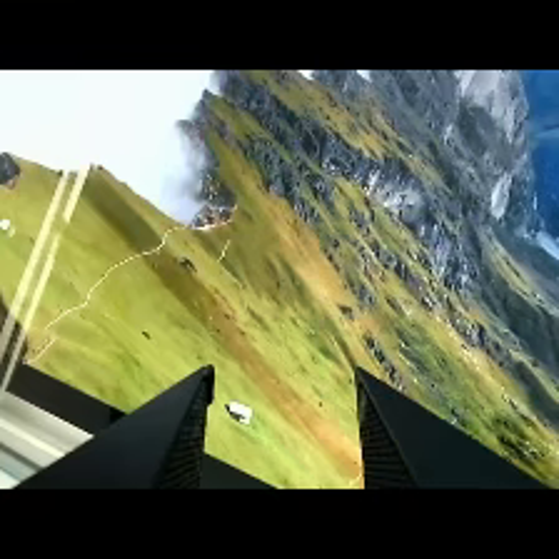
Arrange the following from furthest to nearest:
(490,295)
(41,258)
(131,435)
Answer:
(41,258) → (490,295) → (131,435)

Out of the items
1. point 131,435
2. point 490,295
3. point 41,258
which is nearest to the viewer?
point 131,435

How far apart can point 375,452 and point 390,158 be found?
0.49m

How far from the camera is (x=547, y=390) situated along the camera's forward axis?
497 mm

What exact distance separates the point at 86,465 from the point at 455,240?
1.666ft

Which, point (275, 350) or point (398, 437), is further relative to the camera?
point (275, 350)

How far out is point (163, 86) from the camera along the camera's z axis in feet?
2.33

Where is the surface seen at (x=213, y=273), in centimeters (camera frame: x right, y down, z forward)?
(-3.3, -4.1, 64.0)

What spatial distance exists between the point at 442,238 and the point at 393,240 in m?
0.05

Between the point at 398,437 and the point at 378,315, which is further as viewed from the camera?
the point at 378,315

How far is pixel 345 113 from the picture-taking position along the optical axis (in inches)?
24.29

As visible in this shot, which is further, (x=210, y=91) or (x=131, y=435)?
(x=210, y=91)

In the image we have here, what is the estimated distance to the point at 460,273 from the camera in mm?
543

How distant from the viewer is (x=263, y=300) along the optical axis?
61.2 centimetres

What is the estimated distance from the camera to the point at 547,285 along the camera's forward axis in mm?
513

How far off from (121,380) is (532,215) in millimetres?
459

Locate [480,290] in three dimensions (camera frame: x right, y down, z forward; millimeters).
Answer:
(221, -18, 533)

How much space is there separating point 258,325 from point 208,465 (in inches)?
6.10

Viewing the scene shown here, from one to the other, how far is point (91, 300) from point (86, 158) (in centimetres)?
18.9

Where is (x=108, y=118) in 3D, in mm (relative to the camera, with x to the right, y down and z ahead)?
(-171, -246, 733)

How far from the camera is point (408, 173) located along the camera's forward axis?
0.58 meters

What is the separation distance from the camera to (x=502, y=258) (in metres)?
0.53

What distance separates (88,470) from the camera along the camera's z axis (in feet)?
0.35
